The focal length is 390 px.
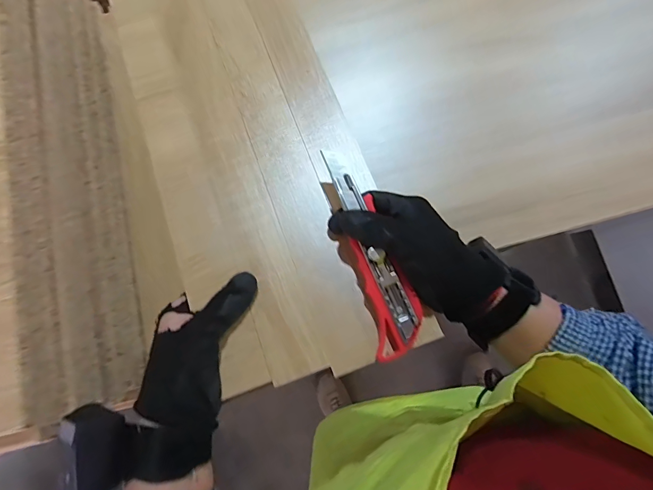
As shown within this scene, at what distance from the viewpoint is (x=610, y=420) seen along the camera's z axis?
0.232 metres

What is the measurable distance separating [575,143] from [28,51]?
2.343ft

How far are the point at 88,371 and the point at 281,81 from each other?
1.070 feet

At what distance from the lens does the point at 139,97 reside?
409 millimetres

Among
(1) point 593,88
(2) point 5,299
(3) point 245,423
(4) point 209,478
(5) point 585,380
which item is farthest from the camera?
(3) point 245,423

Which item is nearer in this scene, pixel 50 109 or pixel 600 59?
pixel 50 109

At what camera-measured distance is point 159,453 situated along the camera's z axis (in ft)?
0.904

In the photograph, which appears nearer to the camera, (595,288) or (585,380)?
(585,380)

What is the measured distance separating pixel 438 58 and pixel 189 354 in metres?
0.711

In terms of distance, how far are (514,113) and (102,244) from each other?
67.3 cm

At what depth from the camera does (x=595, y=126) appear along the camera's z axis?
23.07 inches

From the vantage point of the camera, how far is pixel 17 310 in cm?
26.3

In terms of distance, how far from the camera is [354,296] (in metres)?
0.347

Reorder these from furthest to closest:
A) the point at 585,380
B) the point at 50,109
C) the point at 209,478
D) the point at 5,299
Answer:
the point at 50,109 → the point at 209,478 → the point at 5,299 → the point at 585,380

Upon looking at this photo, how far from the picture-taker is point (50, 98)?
0.362m

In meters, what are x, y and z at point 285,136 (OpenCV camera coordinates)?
(-0.041, -0.109, 0.395)

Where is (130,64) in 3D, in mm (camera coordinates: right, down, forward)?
(-206, -190, 416)

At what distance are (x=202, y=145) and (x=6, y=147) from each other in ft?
0.496

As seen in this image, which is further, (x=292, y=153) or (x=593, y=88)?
(x=593, y=88)

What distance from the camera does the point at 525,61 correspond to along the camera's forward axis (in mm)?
644

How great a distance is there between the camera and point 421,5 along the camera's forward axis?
738 millimetres

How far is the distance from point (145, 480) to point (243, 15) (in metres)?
0.453

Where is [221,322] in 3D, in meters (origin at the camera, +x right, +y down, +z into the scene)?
(-0.086, 0.063, 0.320)
